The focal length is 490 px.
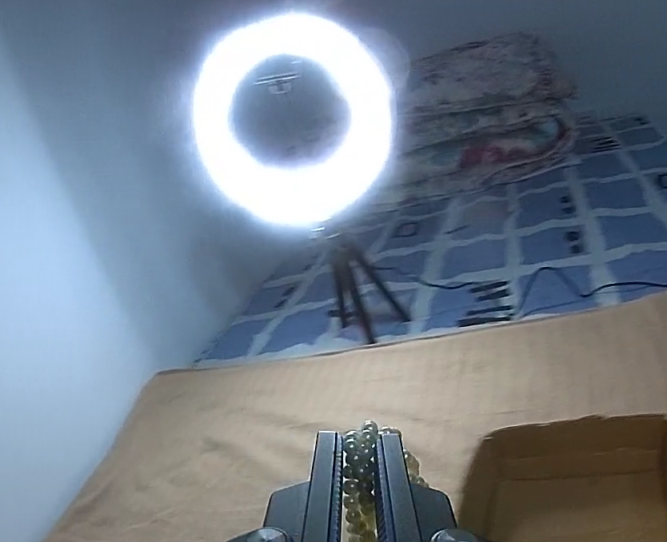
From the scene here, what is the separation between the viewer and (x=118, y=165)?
86.7 cm

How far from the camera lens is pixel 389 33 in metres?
1.46

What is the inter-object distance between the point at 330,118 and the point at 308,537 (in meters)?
0.59

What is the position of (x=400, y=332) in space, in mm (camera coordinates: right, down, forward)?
(100, 92, 732)

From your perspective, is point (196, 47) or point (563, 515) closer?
point (563, 515)

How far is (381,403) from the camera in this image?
1.885 ft

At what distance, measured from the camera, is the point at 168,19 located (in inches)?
40.58

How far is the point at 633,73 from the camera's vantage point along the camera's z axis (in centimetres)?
125.5

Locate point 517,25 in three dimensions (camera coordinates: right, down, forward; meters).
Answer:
(0.556, -0.772, 1.317)

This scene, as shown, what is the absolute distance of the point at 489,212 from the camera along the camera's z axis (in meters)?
1.00

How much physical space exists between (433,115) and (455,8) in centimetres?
54.5

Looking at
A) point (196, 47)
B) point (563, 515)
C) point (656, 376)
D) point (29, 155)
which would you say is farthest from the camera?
point (196, 47)

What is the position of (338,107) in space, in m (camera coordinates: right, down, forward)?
(0.006, -0.210, 0.609)

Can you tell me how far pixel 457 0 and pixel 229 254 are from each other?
3.426 ft

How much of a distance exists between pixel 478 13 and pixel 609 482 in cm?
141.6

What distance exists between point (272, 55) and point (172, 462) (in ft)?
1.87

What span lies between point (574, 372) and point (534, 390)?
5.0cm

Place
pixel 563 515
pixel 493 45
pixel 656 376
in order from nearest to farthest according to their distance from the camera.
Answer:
pixel 563 515, pixel 656 376, pixel 493 45

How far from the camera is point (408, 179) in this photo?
1202mm

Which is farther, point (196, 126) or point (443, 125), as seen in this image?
point (443, 125)

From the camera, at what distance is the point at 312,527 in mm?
83

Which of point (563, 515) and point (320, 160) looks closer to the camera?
point (563, 515)

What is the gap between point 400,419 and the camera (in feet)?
1.76
